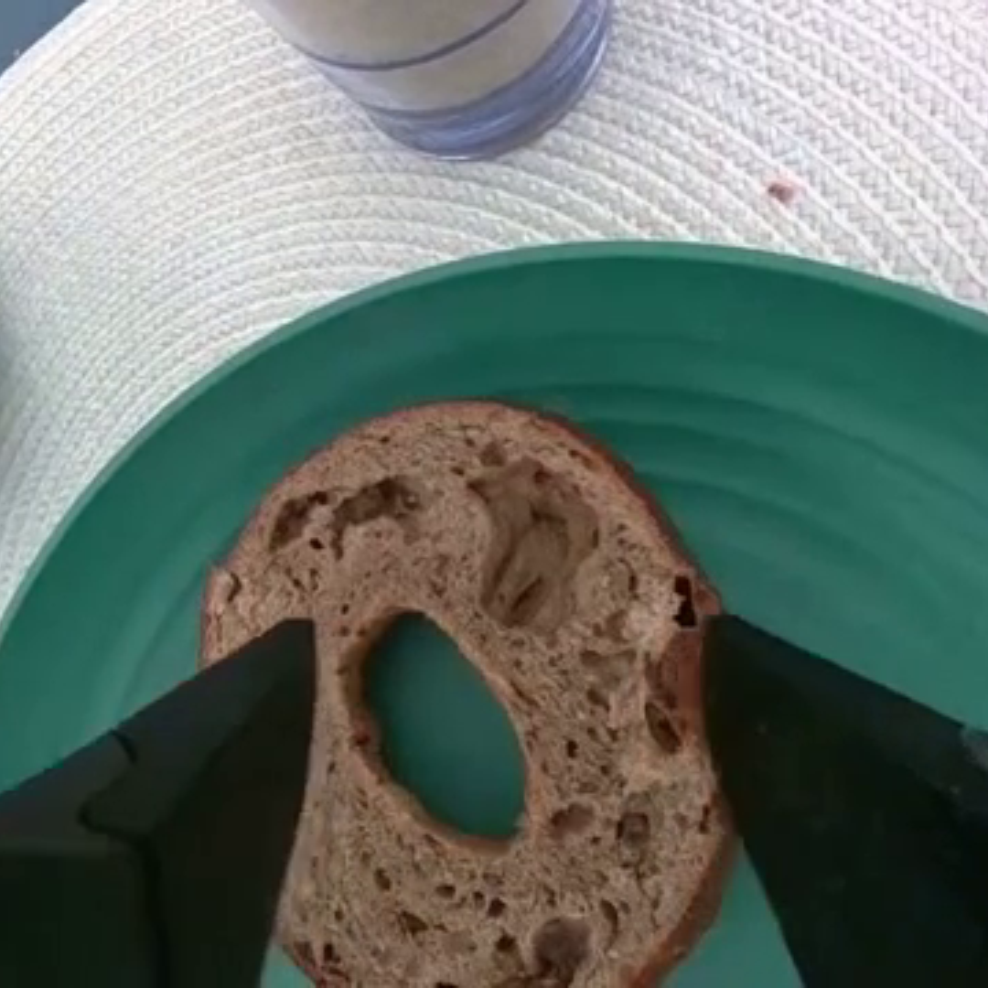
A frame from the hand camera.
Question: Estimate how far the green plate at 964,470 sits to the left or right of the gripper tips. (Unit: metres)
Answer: right by 0.078

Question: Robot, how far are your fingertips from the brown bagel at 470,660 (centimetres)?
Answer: 4.7

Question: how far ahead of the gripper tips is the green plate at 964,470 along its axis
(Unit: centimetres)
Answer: 3.9

